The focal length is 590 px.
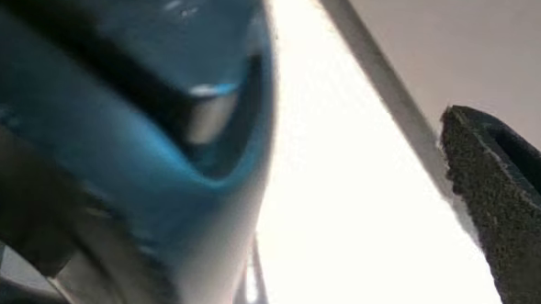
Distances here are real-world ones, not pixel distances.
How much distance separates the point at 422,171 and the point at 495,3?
81mm

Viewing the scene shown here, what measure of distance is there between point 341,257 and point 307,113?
0.070m

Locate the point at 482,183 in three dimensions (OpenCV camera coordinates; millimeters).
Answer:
(36, 5, 109)

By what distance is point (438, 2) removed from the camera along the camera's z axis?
0.282 metres

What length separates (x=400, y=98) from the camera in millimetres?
311

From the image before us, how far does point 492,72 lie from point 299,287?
0.123 m

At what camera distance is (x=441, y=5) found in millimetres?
282

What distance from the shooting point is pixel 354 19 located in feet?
1.072

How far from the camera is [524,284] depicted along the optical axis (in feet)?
0.321

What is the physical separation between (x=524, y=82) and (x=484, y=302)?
0.095 metres

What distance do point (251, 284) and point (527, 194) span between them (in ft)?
0.498

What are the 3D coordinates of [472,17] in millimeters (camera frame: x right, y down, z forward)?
(86, -58, 269)

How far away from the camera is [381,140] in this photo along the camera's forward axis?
11.53 inches

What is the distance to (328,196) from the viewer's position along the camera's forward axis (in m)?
0.267

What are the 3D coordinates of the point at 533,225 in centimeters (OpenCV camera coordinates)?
(3.9, 1.1, 9.5)

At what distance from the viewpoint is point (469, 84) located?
10.95 inches

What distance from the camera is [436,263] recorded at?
270 millimetres
